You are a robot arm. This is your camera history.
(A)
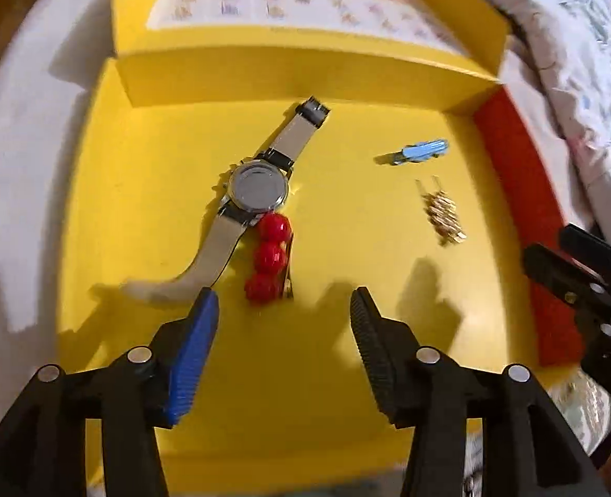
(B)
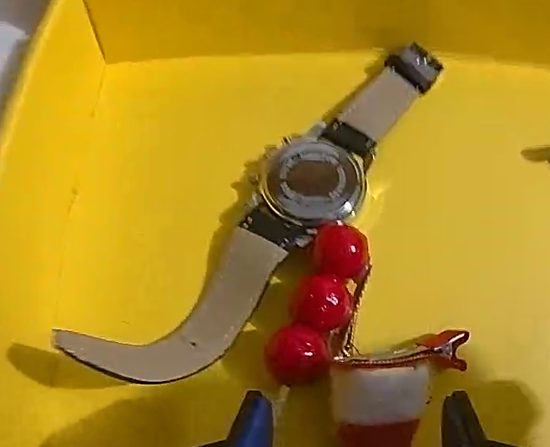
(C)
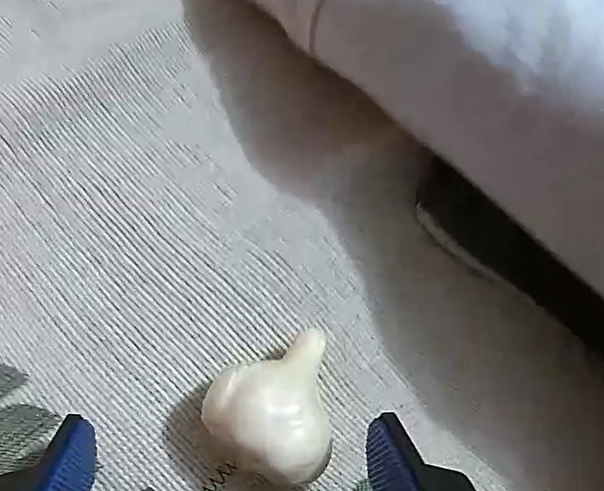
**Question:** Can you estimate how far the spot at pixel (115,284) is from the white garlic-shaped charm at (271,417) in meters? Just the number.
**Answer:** 0.063

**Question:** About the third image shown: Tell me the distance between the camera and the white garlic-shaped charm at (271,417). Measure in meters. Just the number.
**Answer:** 0.113

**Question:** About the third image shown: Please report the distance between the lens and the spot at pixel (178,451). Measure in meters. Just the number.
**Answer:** 0.130

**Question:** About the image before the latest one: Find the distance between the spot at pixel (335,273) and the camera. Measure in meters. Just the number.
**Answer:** 0.158

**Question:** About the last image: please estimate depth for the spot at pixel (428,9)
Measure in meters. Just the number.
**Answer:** 0.135

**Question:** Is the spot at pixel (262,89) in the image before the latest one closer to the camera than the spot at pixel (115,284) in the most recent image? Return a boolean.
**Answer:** false

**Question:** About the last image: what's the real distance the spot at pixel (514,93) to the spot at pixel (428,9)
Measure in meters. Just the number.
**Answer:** 0.033

